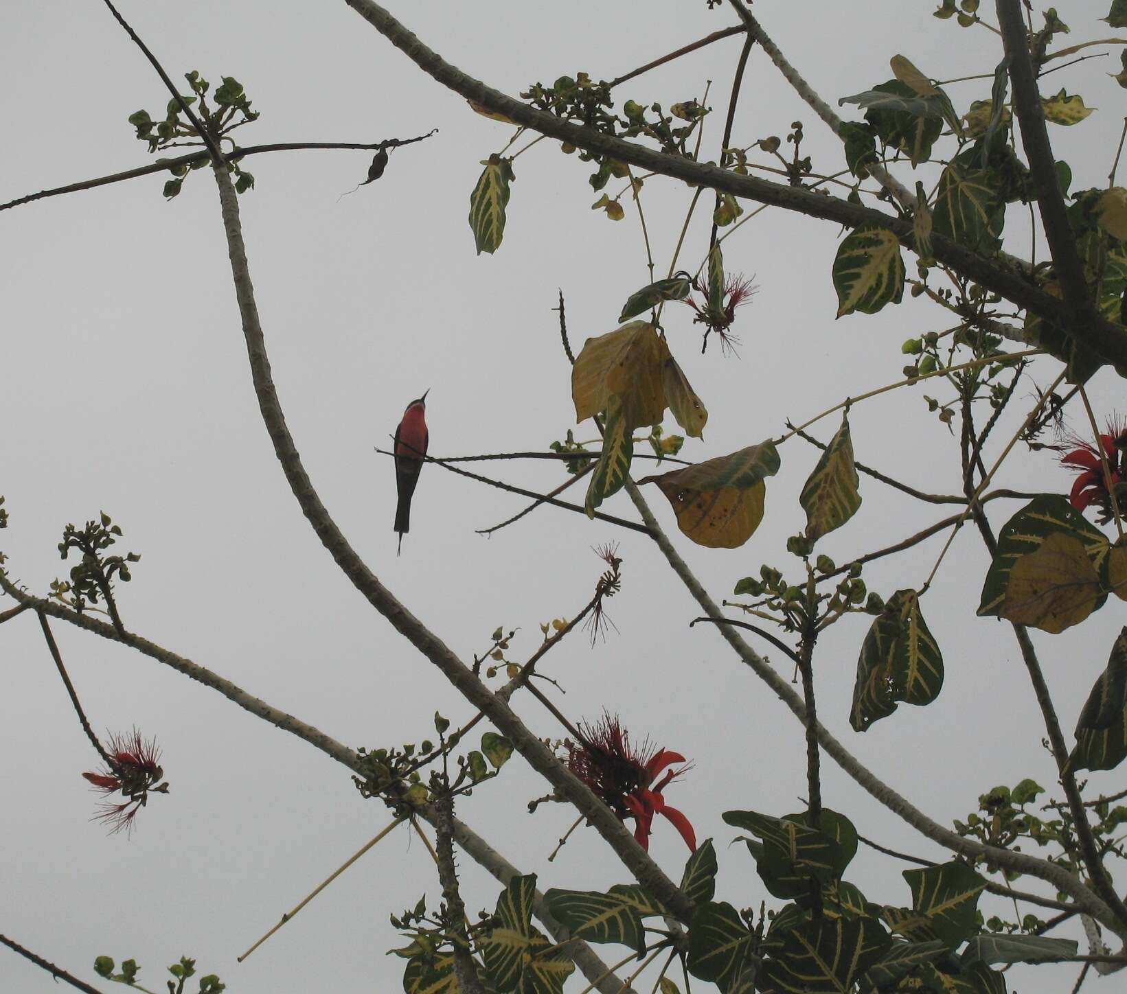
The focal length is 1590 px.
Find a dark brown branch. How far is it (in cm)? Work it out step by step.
Position in the image: (533, 493)
Opposite edges: (378, 449), (648, 530)
Apparent span = √((648 − 378)² + (530 − 449)²) = 282 px
True span ≈ 44.7 cm
Distance from the camera = focal length × true span / apparent span = 1590 × 44.7 / 282 = 252.0 cm
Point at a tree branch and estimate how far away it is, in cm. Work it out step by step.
Position in the image: (400, 611)
Opposite edges: (214, 171), (676, 915)
Apparent span = √((676 − 214)² + (915 − 171)²) = 876 px
True span ≈ 151.8 cm
Distance from the camera = focal length × true span / apparent span = 1590 × 151.8 / 876 = 275.5 cm
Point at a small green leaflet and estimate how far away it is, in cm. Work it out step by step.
Position in the image: (832, 487)
Opposite edges: (816, 541), (847, 414)
Apparent span = √((847 − 816)² + (541 − 414)²) = 131 px
True span ≈ 19.5 cm
Distance from the camera = focal length × true span / apparent span = 1590 × 19.5 / 131 = 236.7 cm
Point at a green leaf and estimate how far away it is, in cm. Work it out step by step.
Position in the image: (896, 663)
Opposite edges: (864, 730), (917, 595)
Apparent span = √((917 − 864)² + (730 − 595)²) = 145 px
True span ≈ 22.1 cm
Distance from the camera = focal length × true span / apparent span = 1590 × 22.1 / 145 = 242.3 cm
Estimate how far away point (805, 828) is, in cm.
219.9
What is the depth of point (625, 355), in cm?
247.6
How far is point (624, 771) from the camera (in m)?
3.27
